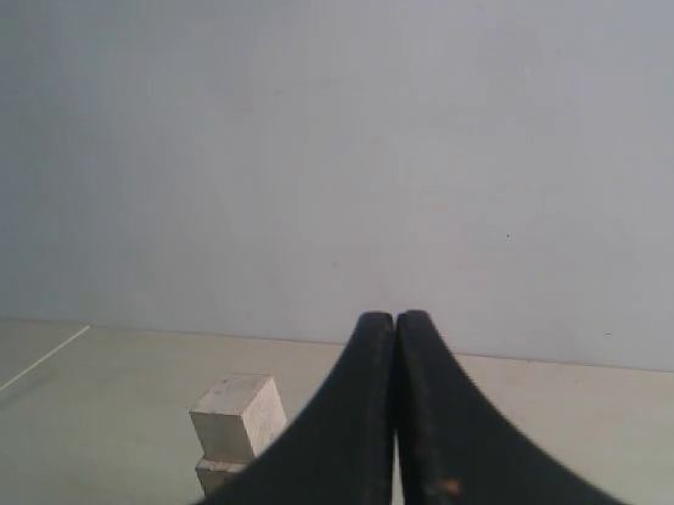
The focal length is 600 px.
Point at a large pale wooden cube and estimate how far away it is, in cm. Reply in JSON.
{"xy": [239, 416], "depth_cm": 36.2}
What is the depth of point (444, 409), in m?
0.081
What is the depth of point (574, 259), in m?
0.644
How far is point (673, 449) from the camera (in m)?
0.562
